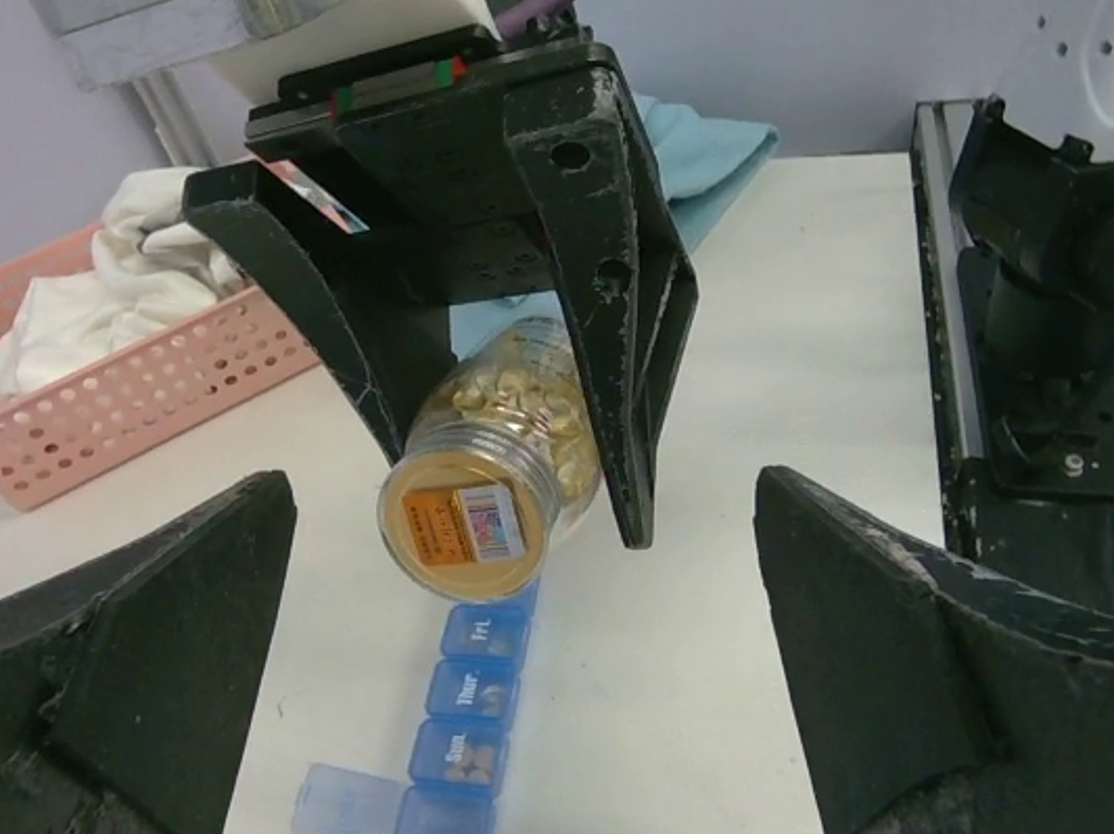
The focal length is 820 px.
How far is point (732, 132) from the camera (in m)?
0.645
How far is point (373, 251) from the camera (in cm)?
21.7
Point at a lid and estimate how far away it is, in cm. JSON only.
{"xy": [345, 807], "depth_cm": 32.9}
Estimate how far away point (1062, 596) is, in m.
0.357
